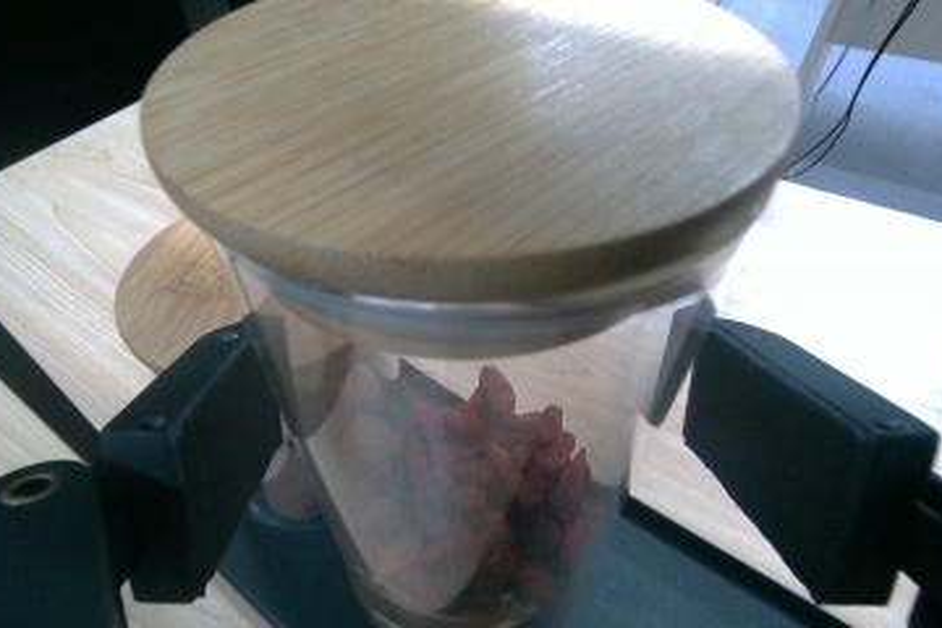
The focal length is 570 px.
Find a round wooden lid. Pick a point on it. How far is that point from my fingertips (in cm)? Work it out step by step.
Where the fingertips would meet: pixel (481, 347), depth: about 11.2 cm
Round wooden lid: pixel (472, 129), depth: about 5.2 cm
Forward = object depth - fingertip depth = 5.2 - 11.2 = -6.0 cm
Right of the fingertips: about -0.5 cm
Down from the fingertips: about -2.3 cm
Straight-line distance = sqrt(forward^2 + right^2 + down^2) = sqrt((-6.0)^2 + (-0.5)^2 + (-2.3)^2) = 6.4 cm
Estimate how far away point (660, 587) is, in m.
0.169
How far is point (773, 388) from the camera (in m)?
0.075
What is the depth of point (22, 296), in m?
0.293
